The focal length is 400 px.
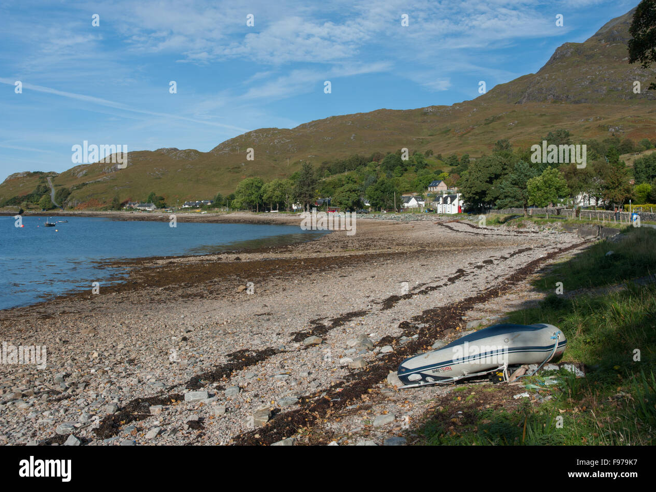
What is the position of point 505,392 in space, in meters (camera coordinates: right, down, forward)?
(3.13, 2.57, 7.08)

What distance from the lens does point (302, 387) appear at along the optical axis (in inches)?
357

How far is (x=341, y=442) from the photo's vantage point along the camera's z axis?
6.27 meters

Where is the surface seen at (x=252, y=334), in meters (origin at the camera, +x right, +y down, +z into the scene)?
(-2.57, 3.03, 13.80)

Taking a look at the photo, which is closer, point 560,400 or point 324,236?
point 560,400

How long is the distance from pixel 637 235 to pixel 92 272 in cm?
3556

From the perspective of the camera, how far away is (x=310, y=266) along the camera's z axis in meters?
31.2

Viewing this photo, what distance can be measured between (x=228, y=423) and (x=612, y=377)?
263 inches

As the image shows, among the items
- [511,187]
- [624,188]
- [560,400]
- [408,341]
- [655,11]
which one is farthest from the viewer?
[511,187]

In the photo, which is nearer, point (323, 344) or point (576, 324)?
point (576, 324)

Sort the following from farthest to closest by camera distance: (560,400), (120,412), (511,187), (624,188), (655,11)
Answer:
1. (511,187)
2. (624,188)
3. (655,11)
4. (120,412)
5. (560,400)

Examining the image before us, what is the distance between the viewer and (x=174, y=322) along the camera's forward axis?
1597 cm

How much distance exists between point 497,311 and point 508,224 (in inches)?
2038

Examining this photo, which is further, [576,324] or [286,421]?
[576,324]

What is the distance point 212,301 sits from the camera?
2018 cm

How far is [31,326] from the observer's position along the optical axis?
16.1 m

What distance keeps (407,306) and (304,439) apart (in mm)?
10665

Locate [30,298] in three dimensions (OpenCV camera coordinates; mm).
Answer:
(-16153, 2820, 21903)

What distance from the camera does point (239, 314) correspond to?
17113 mm

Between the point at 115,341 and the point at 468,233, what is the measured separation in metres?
50.7

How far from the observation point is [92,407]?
28.2ft

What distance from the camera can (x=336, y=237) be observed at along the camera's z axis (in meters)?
61.7
